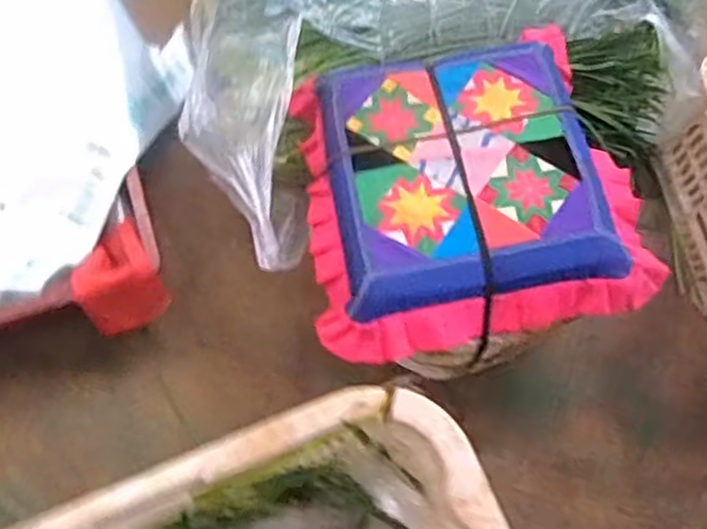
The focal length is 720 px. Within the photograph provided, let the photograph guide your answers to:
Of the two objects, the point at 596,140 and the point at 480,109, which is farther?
the point at 596,140

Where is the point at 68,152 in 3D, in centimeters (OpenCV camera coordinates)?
(-35.0, -13.9, 88.7)

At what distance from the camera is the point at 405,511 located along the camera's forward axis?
57.4 cm

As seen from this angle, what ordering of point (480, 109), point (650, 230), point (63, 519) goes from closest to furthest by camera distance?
point (63, 519) < point (480, 109) < point (650, 230)

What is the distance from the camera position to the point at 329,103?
2.510ft

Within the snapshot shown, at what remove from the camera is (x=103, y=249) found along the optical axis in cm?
83.8

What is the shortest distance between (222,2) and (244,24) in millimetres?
40

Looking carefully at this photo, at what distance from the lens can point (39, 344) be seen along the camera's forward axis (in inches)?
35.29

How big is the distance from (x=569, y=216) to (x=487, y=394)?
27.8 cm

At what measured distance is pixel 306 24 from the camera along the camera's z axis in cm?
79.9

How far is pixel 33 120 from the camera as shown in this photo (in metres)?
0.904

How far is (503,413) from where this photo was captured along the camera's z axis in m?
0.875

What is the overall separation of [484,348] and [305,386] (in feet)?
0.863

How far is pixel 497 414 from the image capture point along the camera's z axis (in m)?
0.874

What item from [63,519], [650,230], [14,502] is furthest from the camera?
[650,230]

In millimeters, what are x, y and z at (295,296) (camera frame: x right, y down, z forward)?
(-75, 41, 930)

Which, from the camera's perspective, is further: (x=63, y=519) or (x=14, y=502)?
(x=14, y=502)

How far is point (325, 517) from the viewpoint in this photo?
26.99 inches

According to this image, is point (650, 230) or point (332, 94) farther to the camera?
point (650, 230)

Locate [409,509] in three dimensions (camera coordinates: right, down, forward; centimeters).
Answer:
(4.4, 19.4, 57.7)

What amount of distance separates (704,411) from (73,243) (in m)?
0.783

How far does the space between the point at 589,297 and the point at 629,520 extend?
31.0 centimetres

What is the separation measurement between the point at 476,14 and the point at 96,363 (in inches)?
24.50
